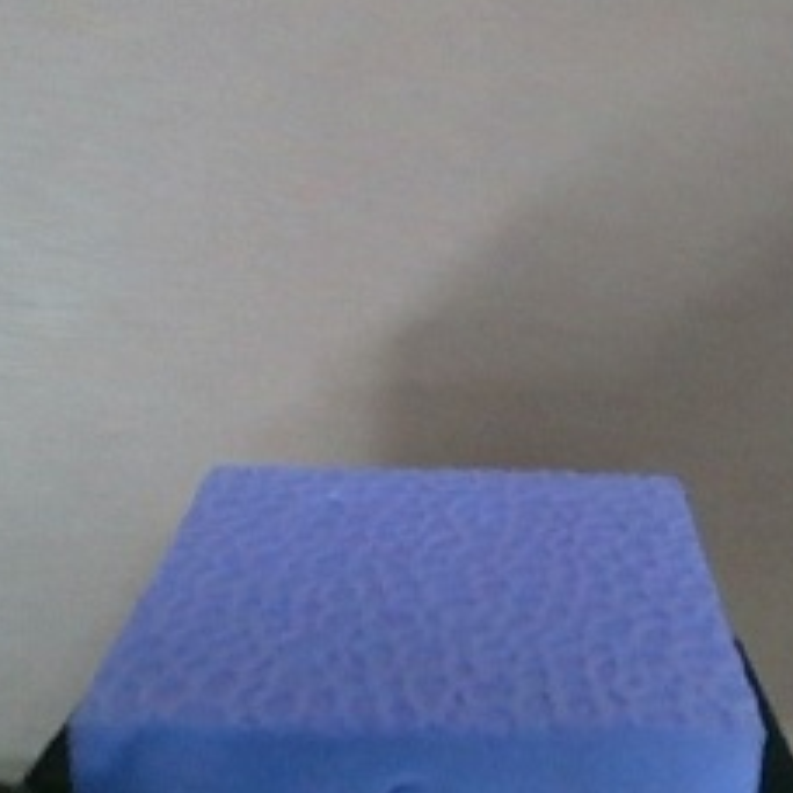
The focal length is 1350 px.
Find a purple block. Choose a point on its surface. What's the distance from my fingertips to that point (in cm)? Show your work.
Where the fingertips would meet: pixel (437, 736), depth ~ 16.4 cm
Purple block: pixel (415, 732), depth ~ 11.2 cm
Ahead = object depth - fingertip depth = 11.2 - 16.4 = -5.2 cm
Right of the fingertips ~ 0.1 cm
Down from the fingertips ~ -2.0 cm
Distance = sqrt(ahead**2 + right**2 + down**2) = sqrt((-5.2)**2 + 0.1**2 + (-2.0)**2) = 5.6 cm
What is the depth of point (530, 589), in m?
0.137
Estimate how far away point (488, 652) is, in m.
0.124
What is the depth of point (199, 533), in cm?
14.9
